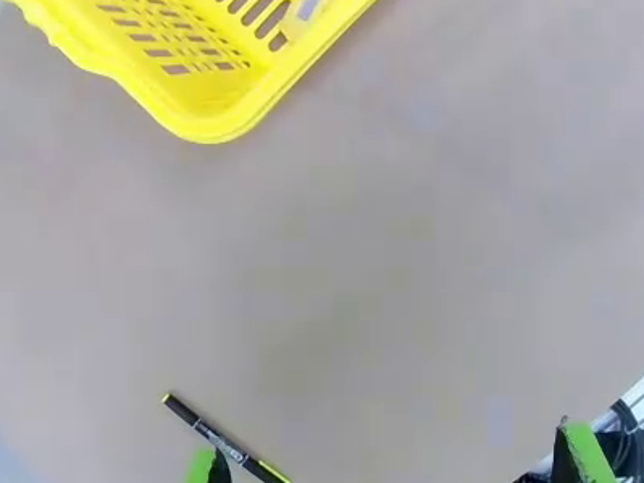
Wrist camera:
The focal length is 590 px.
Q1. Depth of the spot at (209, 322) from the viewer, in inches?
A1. Close to 17.8 inches.

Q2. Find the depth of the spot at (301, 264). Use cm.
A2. Depth: 43.6 centimetres.

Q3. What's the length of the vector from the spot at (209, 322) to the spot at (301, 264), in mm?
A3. Looks like 88 millimetres.

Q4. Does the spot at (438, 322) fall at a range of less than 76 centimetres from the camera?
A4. Yes

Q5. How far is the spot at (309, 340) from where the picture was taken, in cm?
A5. The spot at (309, 340) sits about 44.8 centimetres away.

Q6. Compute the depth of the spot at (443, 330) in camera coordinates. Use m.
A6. Depth: 0.439 metres.

